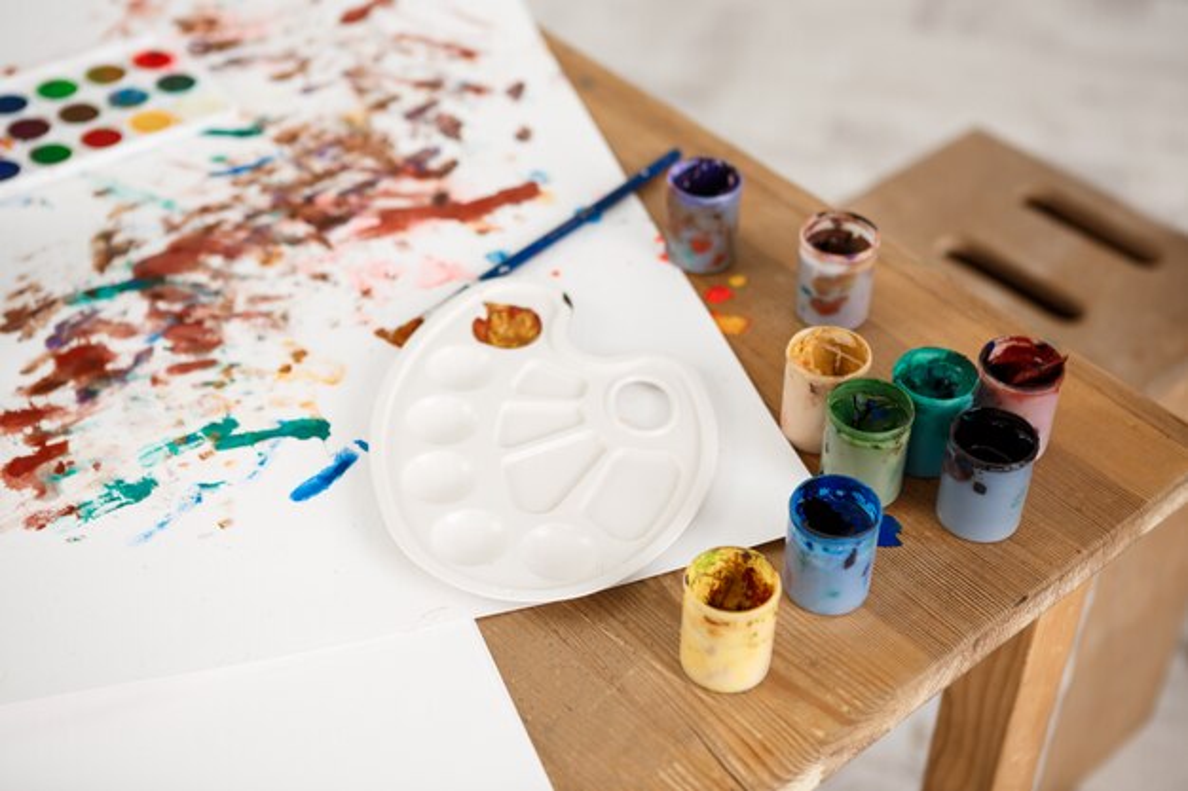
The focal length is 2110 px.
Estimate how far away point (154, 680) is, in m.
0.86
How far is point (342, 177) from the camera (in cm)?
109.8
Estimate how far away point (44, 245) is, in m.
1.06
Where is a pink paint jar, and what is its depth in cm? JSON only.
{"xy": [1021, 380], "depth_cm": 92.4}
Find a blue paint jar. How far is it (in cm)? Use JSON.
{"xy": [832, 543], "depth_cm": 83.8}
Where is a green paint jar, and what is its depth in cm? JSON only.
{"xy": [934, 403], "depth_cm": 89.8}
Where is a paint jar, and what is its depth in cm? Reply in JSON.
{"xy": [729, 619], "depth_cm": 81.7}
